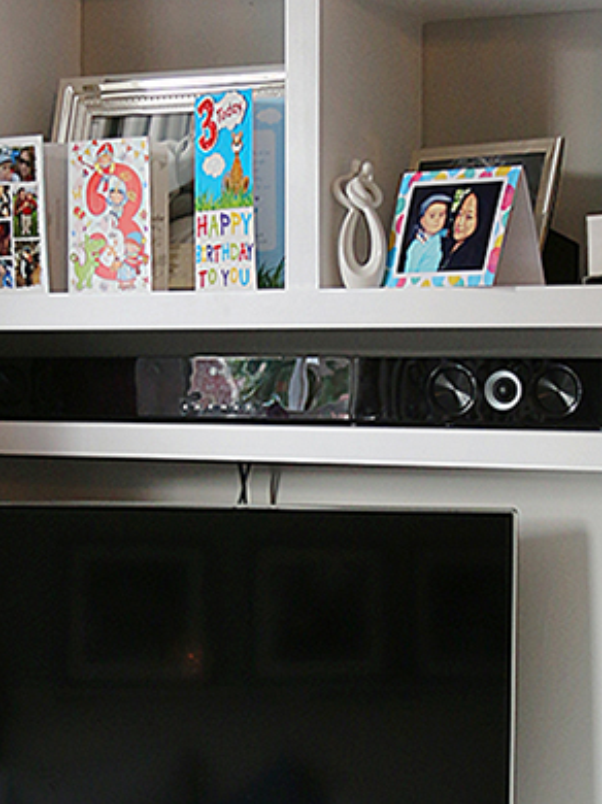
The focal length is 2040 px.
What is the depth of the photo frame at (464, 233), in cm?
231.6
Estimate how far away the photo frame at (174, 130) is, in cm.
254.3
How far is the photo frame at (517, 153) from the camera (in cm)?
241.4
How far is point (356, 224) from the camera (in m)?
2.361
